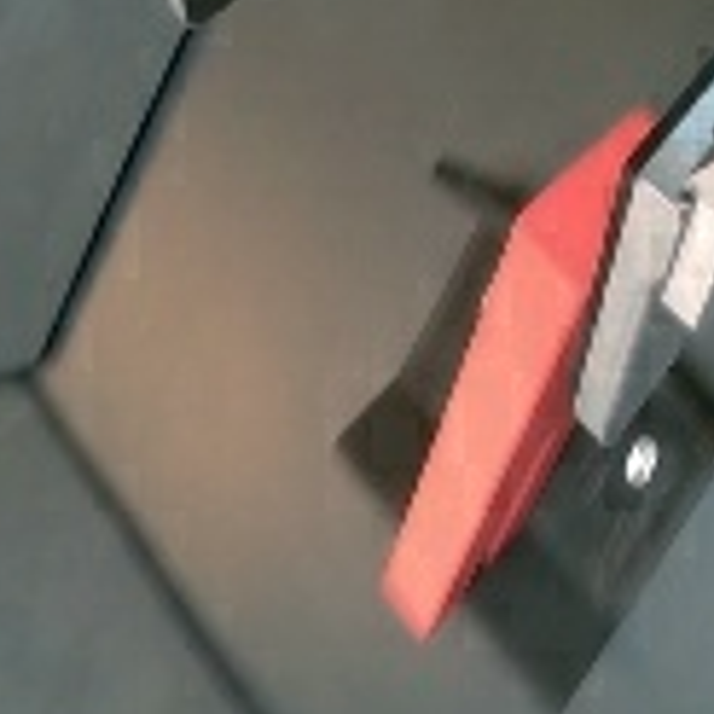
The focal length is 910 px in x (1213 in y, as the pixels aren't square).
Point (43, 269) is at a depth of 48.1cm.
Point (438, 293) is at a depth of 39.8cm.
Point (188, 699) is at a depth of 44.0cm.
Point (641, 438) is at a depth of 35.1cm.
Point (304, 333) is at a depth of 43.0cm.
